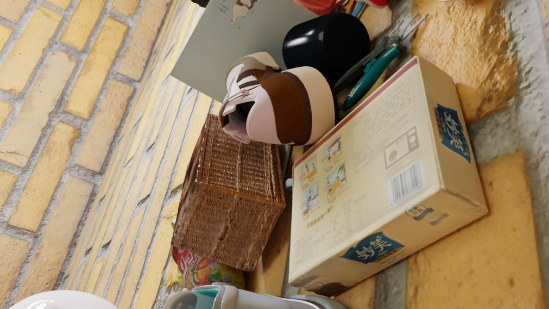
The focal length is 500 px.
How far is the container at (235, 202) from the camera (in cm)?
68.8
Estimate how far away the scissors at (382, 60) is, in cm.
59.2
